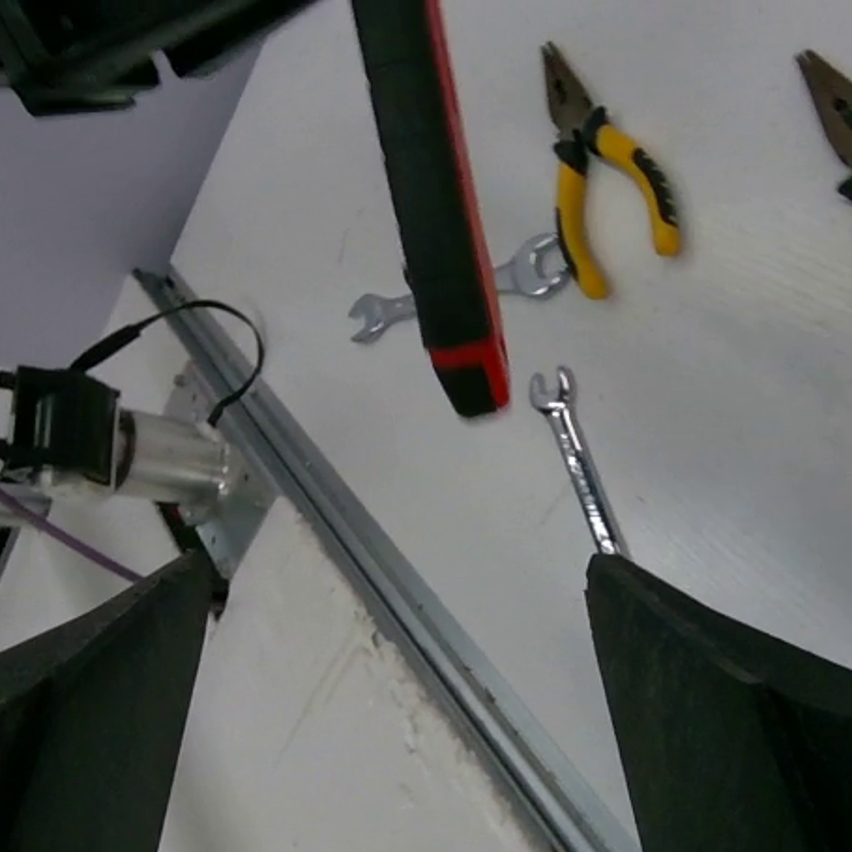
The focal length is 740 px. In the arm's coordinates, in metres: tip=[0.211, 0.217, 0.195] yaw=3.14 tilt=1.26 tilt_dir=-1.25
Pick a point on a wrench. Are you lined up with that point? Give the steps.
Wrench: at (521, 276)
Going straight down, the gripper lands at: (761, 613)
Error right in the picture ≈ -0.098 m
Error up in the picture ≈ 0.187 m
Picture right, in the arm's axes = (cos(yaw), sin(yaw)) = (cos(3.14), sin(3.14)) = (-1.000, 0.002)
Picture up, in the arm's axes = (-sin(yaw), cos(yaw)) = (-0.002, -1.000)
Move = error right × picture right + error up × picture up = -0.098 × (-1.000, 0.002) + 0.187 × (-0.002, -1.000) = (0.098, -0.187) m
Target = tip + move = (0.211, 0.217) + (0.098, -0.187) = (0.309, 0.030) m
Distance to move = √(0.098² + (-0.187)²) = 0.211 m
Lined up (within 0.02 m)? 0.211 ≥ 0.02, so no
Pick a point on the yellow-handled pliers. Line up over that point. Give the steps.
Yellow-handled pliers: at (585, 130)
Going straight down, the gripper lands at: (761, 613)
Error right in the picture ≈ -0.047 m
Error up in the picture ≈ 0.247 m
Picture right, in the arm's axes = (cos(yaw), sin(yaw)) = (cos(3.14), sin(3.14)) = (-1.000, 0.002)
Picture up, in the arm's axes = (-sin(yaw), cos(yaw)) = (-0.002, -1.000)
Move = error right × picture right + error up × picture up = -0.047 × (-1.000, 0.002) + 0.247 × (-0.002, -1.000) = (0.047, -0.247) m
Target = tip + move = (0.211, 0.217) + (0.047, -0.247) = (0.258, -0.030) m
Distance to move = √(0.047² + (-0.247)²) = 0.251 m
Lined up to begin with (within 0.02 m)? 0.251 ≥ 0.02, so no
